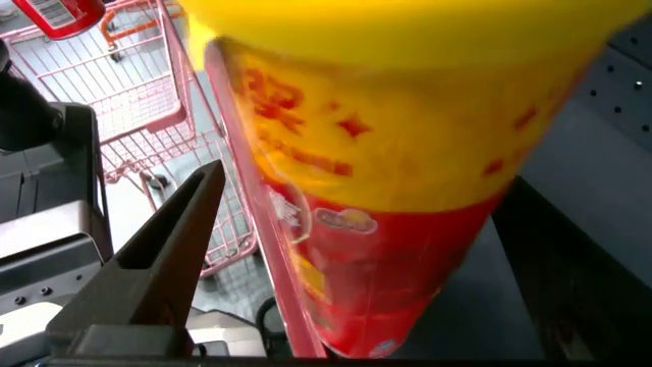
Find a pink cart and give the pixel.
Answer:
(133, 112)

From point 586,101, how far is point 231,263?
1.130m

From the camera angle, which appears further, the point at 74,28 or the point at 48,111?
the point at 48,111

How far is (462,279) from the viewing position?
0.213m

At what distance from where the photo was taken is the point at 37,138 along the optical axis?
0.482 metres

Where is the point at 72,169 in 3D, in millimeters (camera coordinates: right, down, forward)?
(-357, -20, 469)

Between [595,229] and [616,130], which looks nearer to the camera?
[595,229]

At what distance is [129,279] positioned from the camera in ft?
0.240

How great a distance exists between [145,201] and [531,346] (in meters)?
1.552

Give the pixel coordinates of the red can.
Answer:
(63, 14)

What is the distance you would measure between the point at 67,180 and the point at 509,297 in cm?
53.6

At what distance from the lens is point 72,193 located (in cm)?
44.4

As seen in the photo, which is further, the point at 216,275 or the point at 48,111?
the point at 216,275

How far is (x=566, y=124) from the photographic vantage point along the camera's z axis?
0.932ft

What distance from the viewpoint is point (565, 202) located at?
241 mm

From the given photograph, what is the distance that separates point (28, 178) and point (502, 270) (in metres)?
0.585

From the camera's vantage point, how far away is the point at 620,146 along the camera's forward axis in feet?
0.877

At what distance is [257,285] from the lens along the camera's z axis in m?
1.164

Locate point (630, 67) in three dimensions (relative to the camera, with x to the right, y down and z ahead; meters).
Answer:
(0.231, -0.089, 0.258)
